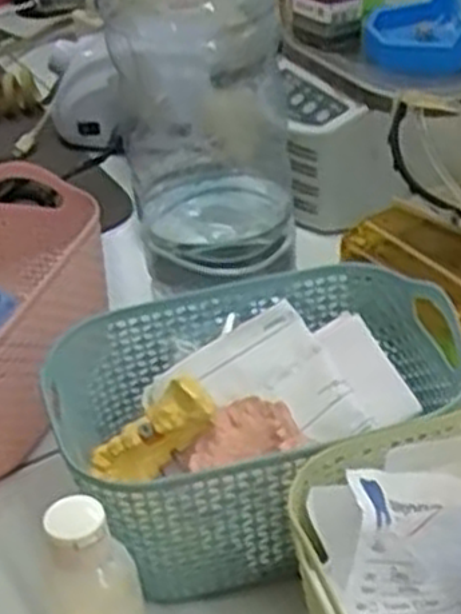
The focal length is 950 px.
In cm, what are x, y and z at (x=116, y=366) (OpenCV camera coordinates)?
(-5.3, 2.9, 44.6)

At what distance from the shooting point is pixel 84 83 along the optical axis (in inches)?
29.66

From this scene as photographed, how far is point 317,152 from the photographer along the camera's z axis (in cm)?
59.8

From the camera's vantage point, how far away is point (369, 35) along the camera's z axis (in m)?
0.625

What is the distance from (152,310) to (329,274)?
0.282ft

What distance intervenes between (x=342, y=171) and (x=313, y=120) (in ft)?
0.124

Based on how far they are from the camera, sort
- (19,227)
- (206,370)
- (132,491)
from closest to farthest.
1. (132,491)
2. (206,370)
3. (19,227)

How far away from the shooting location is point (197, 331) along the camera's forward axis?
0.451m

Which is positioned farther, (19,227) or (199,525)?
(19,227)

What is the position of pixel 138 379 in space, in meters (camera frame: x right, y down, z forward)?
(-0.044, 0.036, 0.455)

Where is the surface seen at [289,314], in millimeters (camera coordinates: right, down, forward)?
(28, 4, 443)

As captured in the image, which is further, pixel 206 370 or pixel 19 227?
pixel 19 227

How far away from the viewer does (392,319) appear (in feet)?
1.505

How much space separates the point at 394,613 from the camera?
1.094 feet

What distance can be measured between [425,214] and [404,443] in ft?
0.627

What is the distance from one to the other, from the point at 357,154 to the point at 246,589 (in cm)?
31.1

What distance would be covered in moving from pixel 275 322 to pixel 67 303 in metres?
0.129

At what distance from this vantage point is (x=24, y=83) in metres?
0.825

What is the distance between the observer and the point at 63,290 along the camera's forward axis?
0.501m

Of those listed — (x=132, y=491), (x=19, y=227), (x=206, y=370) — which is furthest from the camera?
(x=19, y=227)

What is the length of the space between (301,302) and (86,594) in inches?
7.44

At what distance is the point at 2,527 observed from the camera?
1.440ft
